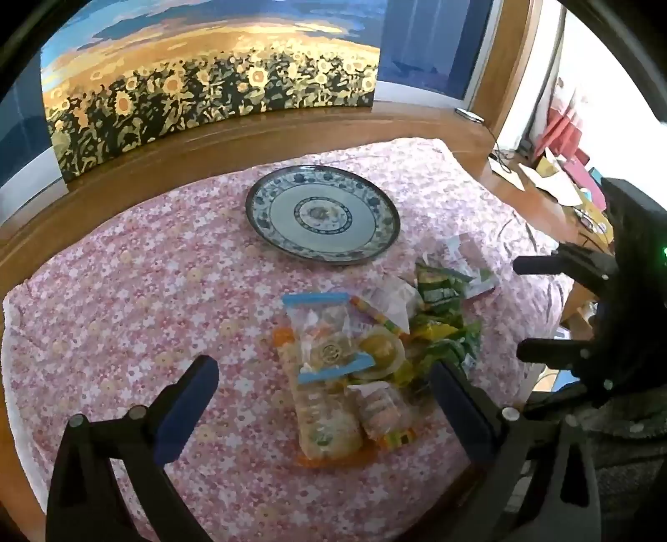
<question>Taking depth into account, what's the distance between the surface at (475, 394) and the surface at (537, 280)?</question>
<answer>About 330 mm.</answer>
<question>If I'm looking through this camera, how far away is the surface at (539, 266)?</question>
<answer>About 172 mm.</answer>
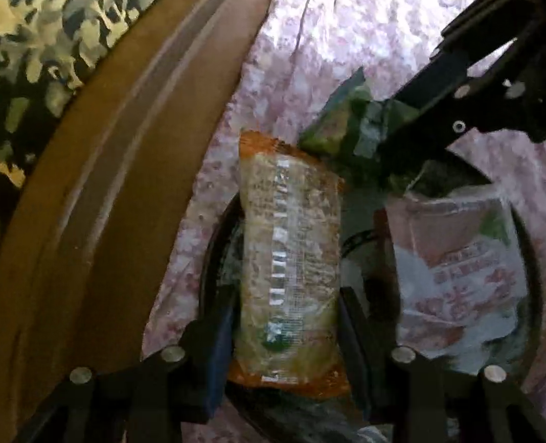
<question>Taking depth into account, what's the distance between the surface at (173, 329) and the surface at (192, 352)?</question>
<answer>About 62 mm.</answer>
<question>If I'm looking through this camera, how far away is the surface at (95, 18)?</question>
<answer>About 117 mm.</answer>
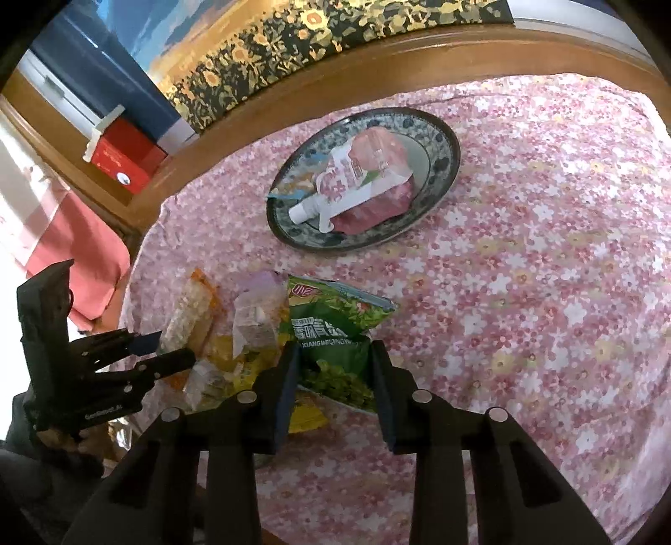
<question>Taking depth into account, what's the distance between the surface at (279, 323) and the surface at (310, 209)?</question>
<answer>About 98 mm.</answer>
<question>If I'm looking through this camera, how far away is the surface at (467, 291)?</question>
<answer>About 129 mm.</answer>
